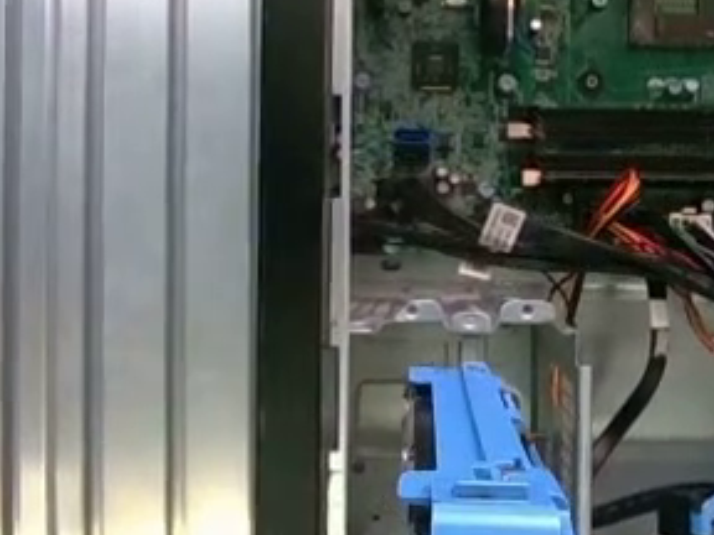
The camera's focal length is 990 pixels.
Operator: Does the camera see pixel column 611, row 206 at a greater distance than pixel column 157, row 409?
Robot: no
Operator: What's the distance from my viewpoint to pixel column 115, row 90?
Robot: 47.1 centimeters
Operator: the depth at pixel column 177, row 110?
Robot: 47.0 centimeters
Operator: What depth would a depth sensor at the camera report for pixel column 385, row 367?
Robot: 46.4 centimeters
Operator: Depth estimate for pixel column 117, row 239, please.
Robot: 47.3 centimeters
Operator: How far does the camera sit from pixel column 373, row 206?
Robot: 43.6 centimeters
Operator: Using depth, how far is pixel column 157, row 409 from pixel column 611, row 206?
Robot: 23.3 centimeters
